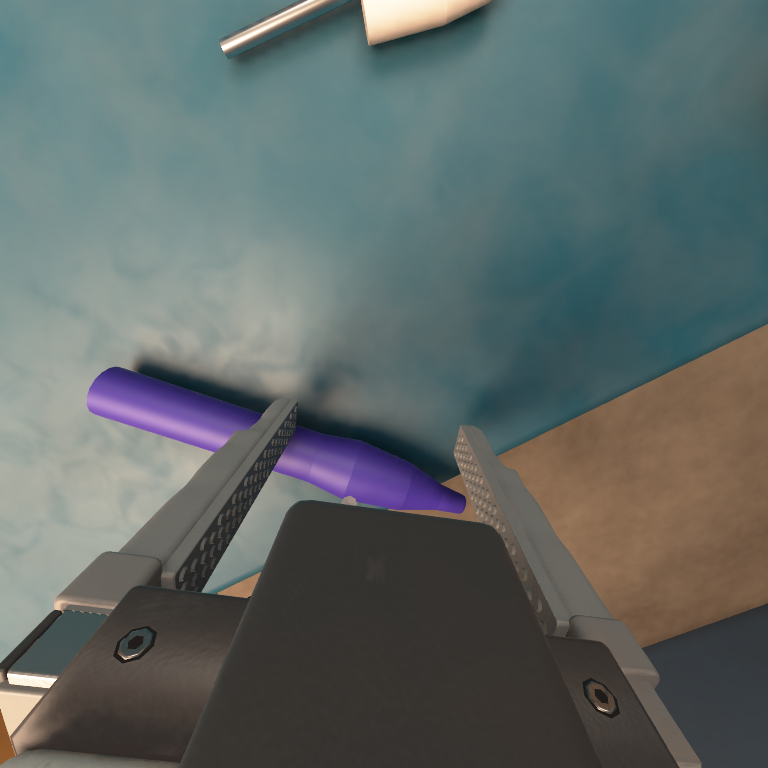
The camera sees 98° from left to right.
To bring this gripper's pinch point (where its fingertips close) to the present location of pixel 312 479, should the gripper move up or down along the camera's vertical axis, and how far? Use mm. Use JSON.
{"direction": "down", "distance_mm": 26}

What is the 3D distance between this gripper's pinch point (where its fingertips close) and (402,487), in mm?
33

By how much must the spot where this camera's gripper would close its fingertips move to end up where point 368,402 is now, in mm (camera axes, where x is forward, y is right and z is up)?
(17, -5, 12)

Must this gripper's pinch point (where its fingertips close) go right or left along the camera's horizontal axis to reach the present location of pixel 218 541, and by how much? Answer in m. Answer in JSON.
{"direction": "left", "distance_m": 0.041}

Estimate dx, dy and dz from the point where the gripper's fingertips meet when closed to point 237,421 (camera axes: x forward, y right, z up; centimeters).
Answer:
(-0.3, -6.9, 0.3)

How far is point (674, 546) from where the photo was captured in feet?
3.747

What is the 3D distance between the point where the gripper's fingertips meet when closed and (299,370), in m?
0.053

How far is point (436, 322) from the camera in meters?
0.170

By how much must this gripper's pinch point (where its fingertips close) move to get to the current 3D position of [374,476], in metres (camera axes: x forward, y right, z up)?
(-0.001, -0.002, -0.024)

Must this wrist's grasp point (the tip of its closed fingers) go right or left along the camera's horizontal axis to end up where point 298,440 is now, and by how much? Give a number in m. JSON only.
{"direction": "left", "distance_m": 0.040}

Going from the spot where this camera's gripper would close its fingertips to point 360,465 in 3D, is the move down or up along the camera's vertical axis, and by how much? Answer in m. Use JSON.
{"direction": "down", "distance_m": 0.019}

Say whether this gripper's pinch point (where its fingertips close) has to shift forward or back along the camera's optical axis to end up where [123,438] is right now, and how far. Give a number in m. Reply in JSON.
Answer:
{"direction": "forward", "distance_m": 0.026}

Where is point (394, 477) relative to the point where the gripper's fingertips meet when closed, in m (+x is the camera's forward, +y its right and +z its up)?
(0.001, 0.009, -0.025)

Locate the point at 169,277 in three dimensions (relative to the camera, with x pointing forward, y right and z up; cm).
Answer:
(16.5, -10.6, 5.3)

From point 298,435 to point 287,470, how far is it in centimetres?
1.8

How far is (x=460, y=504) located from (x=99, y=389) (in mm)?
187

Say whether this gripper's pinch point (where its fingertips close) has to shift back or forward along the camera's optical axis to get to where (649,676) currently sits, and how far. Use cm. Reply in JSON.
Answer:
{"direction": "back", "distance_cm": 10.5}

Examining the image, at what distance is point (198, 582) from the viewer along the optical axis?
0.263ft

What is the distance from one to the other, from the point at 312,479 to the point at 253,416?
1.73 inches

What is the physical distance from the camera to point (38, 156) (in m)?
0.149
